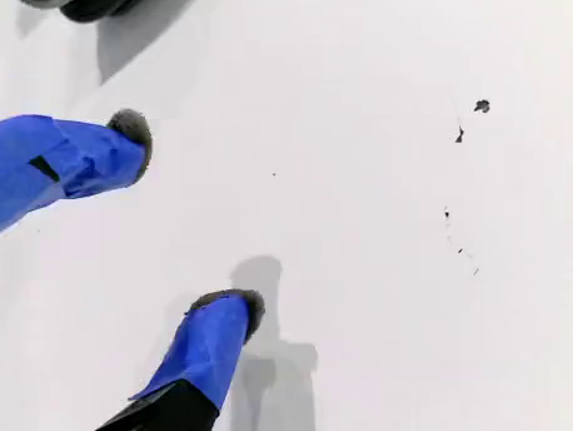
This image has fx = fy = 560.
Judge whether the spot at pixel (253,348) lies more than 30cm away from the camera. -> No.
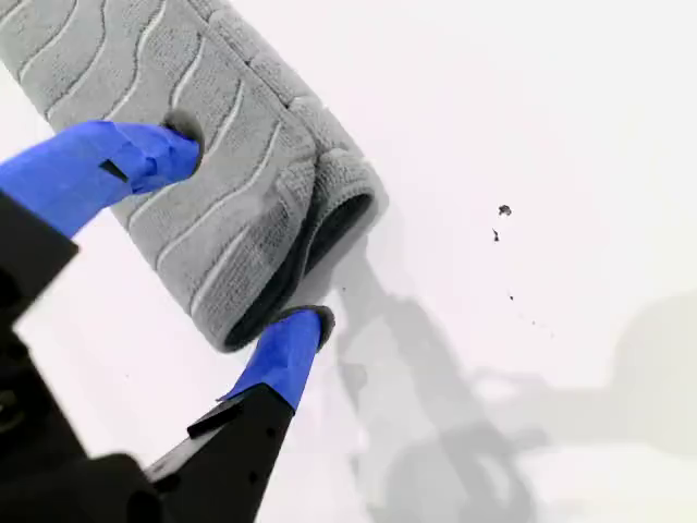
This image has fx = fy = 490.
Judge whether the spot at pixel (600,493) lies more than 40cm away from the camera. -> No.
